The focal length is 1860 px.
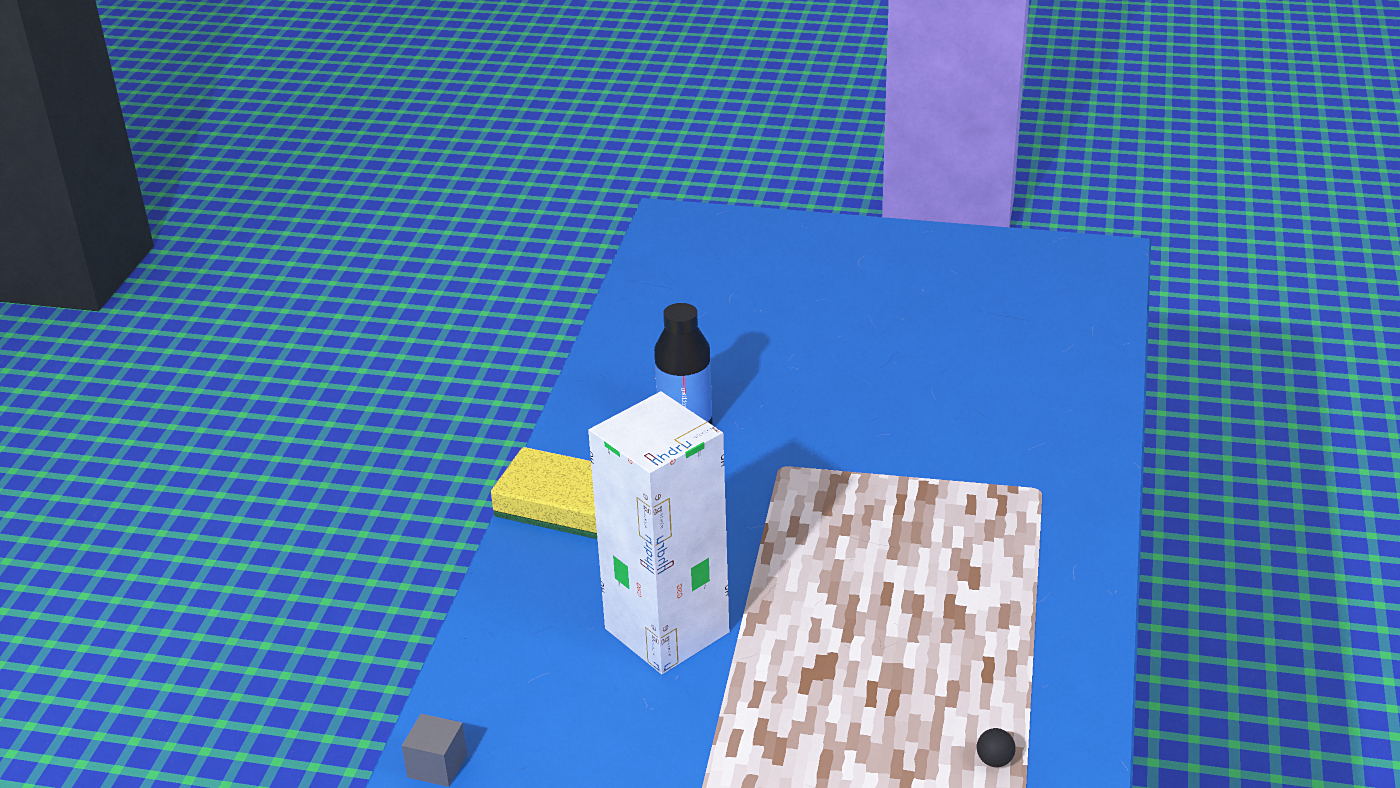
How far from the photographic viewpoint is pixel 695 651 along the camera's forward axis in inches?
57.61

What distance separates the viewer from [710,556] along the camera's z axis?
4.665 ft

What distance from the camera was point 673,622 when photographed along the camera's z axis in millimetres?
1427

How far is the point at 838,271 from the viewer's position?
1912 millimetres

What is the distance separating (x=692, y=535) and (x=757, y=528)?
199 mm

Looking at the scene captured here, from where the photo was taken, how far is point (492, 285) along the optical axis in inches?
120.40

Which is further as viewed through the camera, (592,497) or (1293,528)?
(1293,528)

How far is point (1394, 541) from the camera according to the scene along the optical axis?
8.119 ft

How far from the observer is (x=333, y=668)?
92.28 inches

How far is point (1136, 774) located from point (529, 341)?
1206 mm

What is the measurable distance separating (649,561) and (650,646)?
91mm

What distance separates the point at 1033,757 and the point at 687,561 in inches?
11.53

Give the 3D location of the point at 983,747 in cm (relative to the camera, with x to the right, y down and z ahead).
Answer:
(20.5, 25.5, 134.6)

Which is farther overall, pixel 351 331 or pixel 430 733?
pixel 351 331

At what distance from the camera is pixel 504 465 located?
2.669m

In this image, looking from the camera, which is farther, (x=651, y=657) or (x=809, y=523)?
(x=809, y=523)

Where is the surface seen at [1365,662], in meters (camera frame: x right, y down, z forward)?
(0.820, 0.331, 2.295)
